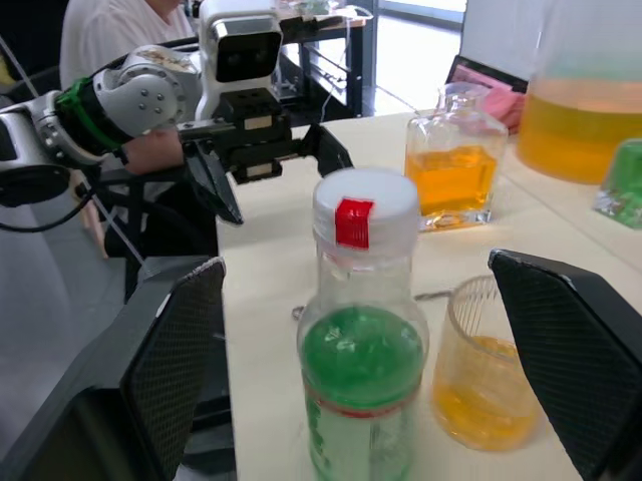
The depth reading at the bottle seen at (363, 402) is 16.6 centimeters.
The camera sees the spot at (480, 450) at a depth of 24.6 centimeters.
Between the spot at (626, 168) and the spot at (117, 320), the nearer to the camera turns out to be the spot at (117, 320).
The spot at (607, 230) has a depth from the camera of 43.3 centimeters.
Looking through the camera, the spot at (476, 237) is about 43.6 centimeters away.
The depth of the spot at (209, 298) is 9.3 centimeters.
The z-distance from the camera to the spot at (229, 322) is 34.6 centimeters.
